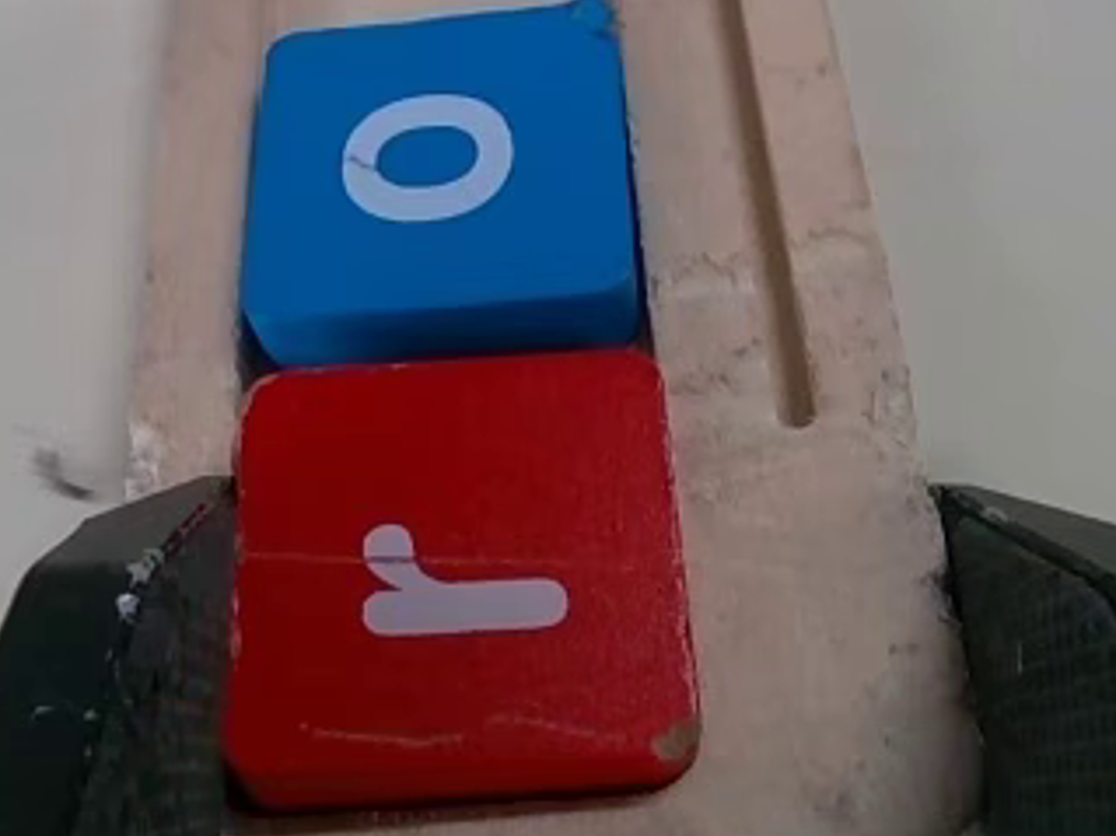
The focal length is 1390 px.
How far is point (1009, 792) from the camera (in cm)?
8.9
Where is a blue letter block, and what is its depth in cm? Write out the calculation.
Pixel: (439, 194)
Endpoints: (252, 197), (629, 169)
Size in the image = √((629 - 252)² + (197 - 169)²) = 378 px
Actual size ≈ 3.2 cm
Depth = focal length × actual size / size in the image = 1390 × 3.2 / 378 = 11.8 cm
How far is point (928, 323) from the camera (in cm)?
10.1
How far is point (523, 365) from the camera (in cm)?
10.6
